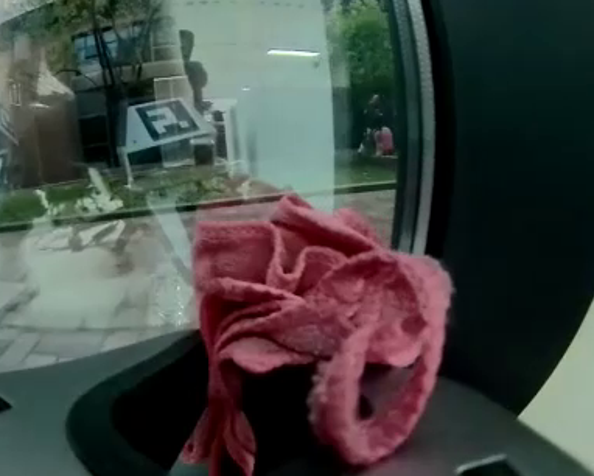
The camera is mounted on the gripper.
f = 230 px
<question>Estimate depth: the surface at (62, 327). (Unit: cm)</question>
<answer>Maybe 40.5 cm.</answer>
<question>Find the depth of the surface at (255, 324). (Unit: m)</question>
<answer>0.080 m or so.</answer>
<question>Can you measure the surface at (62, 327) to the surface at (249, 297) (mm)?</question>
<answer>Roughly 702 mm in a straight line.</answer>
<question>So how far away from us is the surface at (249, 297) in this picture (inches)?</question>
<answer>Roughly 3.2 in from the viewpoint.</answer>
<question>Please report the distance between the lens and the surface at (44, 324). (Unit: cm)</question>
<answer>The depth is 38.5 cm.</answer>
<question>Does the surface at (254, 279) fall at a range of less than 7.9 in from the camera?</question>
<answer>yes</answer>
